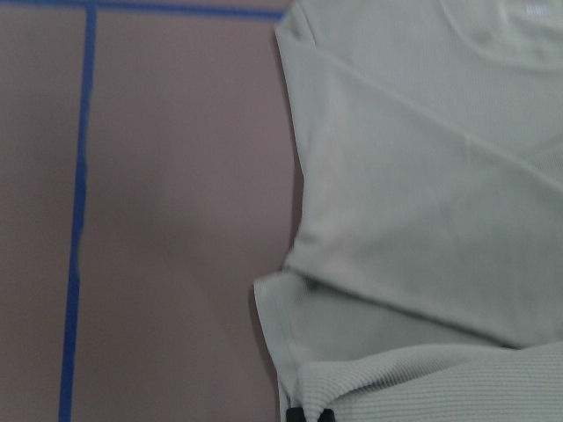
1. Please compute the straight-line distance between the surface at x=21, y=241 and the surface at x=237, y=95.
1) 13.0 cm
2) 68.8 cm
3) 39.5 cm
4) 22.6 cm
4)
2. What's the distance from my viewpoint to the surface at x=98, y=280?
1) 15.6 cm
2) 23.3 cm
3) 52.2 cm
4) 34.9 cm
4)
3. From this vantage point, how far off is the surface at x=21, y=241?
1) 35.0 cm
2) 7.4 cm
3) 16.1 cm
1)
